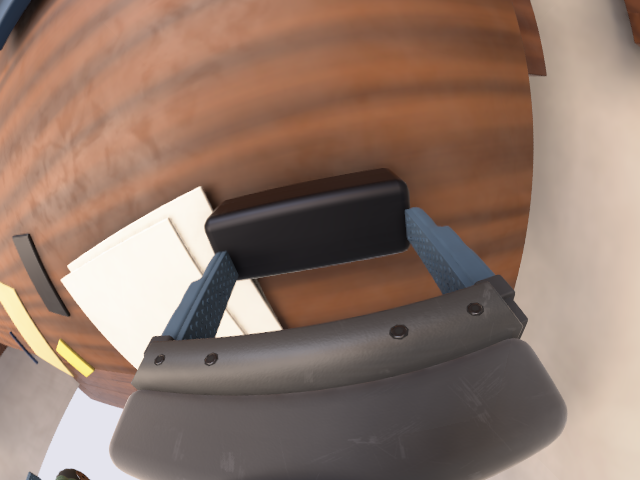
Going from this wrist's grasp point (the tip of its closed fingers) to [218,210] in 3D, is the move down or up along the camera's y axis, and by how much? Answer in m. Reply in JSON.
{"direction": "up", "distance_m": 0.022}

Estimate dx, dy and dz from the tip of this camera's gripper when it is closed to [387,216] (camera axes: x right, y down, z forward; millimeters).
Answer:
(41, -16, -8)

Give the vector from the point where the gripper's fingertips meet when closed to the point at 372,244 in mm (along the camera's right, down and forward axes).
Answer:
(34, 0, 0)

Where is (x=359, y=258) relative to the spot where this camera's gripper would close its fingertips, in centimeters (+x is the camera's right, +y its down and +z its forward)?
(2.7, 0.9, 0.6)

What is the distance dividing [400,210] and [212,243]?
0.12 m

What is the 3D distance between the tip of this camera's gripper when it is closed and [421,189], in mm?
95

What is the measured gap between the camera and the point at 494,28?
0.12 m

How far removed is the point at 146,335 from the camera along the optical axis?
0.25 meters

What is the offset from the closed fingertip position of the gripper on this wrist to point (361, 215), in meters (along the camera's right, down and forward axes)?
(0.026, -0.017, -0.009)

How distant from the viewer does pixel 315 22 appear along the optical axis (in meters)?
0.12

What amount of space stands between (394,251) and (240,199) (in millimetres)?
108

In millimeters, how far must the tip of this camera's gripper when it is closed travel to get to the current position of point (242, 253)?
47

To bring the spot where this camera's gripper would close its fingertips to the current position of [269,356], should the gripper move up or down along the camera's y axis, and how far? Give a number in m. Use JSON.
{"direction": "down", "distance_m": 0.027}

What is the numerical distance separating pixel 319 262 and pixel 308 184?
5.1 centimetres

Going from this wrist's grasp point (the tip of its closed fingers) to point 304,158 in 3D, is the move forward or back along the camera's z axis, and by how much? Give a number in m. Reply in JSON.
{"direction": "forward", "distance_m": 0.019}

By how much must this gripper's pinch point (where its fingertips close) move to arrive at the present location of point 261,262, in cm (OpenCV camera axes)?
(-3.5, 1.1, 0.5)

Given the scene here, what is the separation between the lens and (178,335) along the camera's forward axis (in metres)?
0.09

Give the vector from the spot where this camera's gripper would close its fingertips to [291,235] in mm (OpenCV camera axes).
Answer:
(-15, -5, -4)

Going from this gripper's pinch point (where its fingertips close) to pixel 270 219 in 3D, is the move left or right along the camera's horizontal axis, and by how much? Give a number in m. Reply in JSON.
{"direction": "left", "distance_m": 0.026}

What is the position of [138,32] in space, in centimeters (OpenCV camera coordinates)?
(-14.0, -16.0, 11.3)
